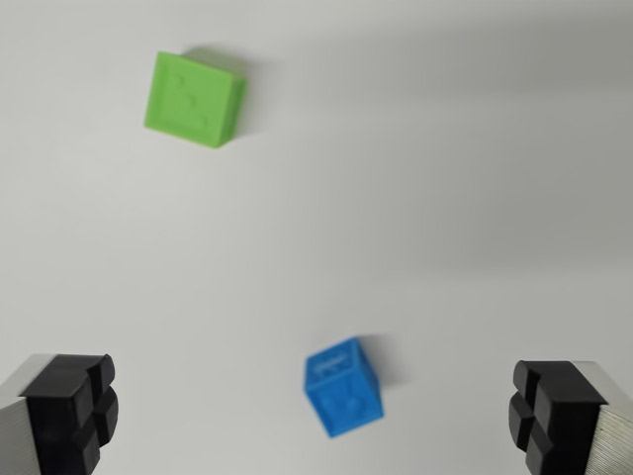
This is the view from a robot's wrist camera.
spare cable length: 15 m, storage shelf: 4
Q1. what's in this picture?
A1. It's a view from a gripper of two small blocks, one green and one blue, on a pale surface.

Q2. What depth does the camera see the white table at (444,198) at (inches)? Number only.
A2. 16.8

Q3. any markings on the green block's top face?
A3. Yes, it has a few small raised or indented spots running diagonally across the face.

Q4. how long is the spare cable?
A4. The spare cable is 15 m long.

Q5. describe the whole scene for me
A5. A green block and a blue block sit apart on a plain, light grey-white surface. Black gripper fingers show at the lower left and lower right edges. Soft shadows fall across the surface, mostly on the right side.

